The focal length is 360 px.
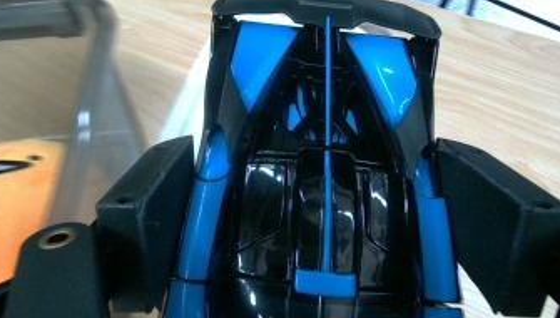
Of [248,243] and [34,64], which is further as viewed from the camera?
[34,64]

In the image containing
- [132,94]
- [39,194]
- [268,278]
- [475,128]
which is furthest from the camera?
[132,94]

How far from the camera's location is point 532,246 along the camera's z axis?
0.217ft

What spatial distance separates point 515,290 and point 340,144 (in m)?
0.045

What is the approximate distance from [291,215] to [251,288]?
1.8 cm

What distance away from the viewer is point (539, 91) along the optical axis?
1.131 ft

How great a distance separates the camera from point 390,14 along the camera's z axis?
0.096 metres

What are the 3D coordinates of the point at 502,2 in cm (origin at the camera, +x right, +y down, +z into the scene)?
(77.5, -54.5, 124.8)

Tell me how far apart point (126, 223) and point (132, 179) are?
0.011m

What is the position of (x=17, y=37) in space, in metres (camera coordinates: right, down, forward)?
(-0.184, -0.085, 0.247)

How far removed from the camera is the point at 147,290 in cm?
6.7

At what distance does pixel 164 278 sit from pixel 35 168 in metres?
0.177

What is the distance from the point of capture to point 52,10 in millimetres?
230

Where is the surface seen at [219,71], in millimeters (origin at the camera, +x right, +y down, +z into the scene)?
(-15, -22, 89)

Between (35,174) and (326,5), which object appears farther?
(35,174)

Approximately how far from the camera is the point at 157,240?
69mm

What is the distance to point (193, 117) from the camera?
0.336 m

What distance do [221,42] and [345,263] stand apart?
0.061m

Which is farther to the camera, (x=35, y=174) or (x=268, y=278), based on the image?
(x=35, y=174)

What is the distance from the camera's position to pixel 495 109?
33.5cm

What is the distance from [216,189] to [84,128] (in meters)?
0.131

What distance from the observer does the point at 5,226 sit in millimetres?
175

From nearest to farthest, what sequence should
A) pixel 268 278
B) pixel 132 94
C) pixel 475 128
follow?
pixel 268 278, pixel 475 128, pixel 132 94
